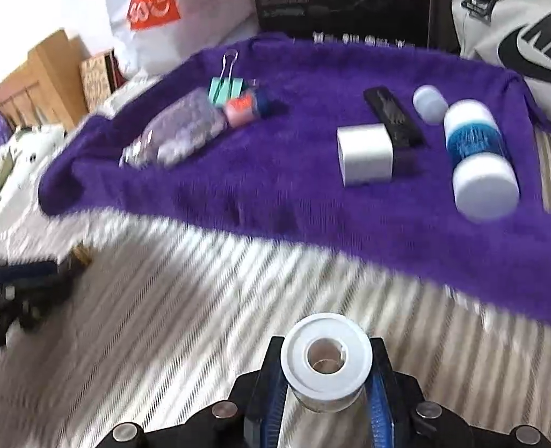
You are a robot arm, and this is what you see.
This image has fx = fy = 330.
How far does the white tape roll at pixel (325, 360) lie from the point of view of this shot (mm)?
101 mm
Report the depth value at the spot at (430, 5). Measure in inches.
10.2 in
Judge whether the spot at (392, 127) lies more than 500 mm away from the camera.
no
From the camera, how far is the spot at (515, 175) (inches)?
5.6 in
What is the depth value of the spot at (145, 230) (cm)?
21.5 cm
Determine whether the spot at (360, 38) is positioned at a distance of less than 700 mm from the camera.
yes
